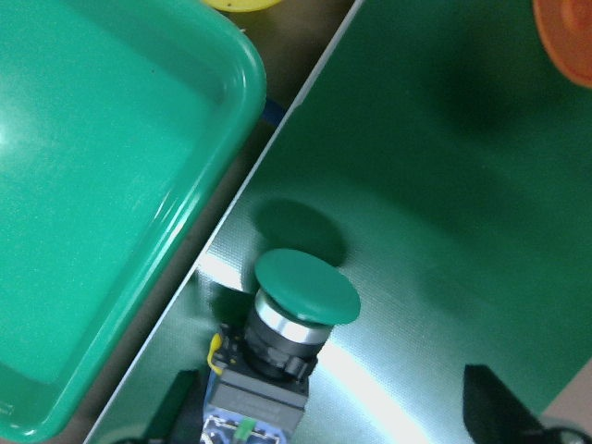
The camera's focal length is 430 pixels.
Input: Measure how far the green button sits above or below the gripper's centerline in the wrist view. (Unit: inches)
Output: 1.5 in up.
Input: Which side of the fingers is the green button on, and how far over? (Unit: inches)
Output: 0.3 in left.
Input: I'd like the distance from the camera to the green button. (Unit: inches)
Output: About 5.6 in.
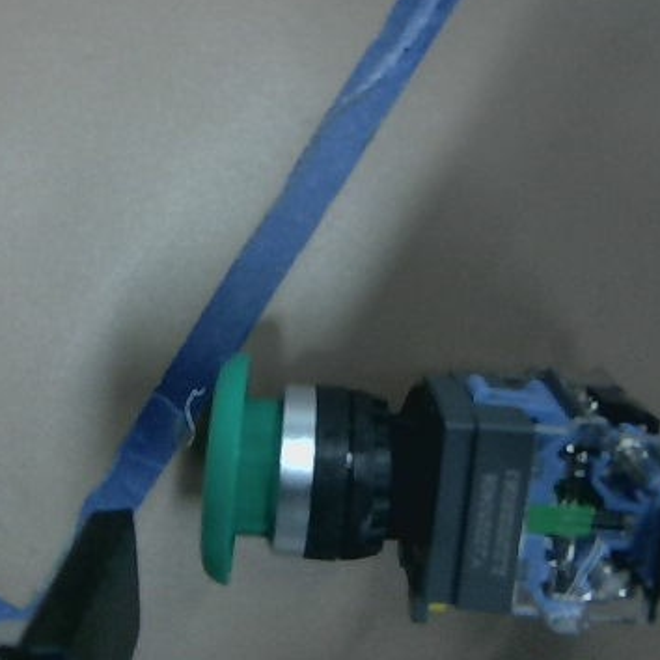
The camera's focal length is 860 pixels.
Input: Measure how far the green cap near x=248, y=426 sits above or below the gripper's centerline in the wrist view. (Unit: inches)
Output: 0.9 in up.
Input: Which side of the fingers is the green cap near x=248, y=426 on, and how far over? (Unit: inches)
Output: 1.0 in left.
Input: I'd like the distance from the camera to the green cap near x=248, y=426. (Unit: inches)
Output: About 5.7 in.
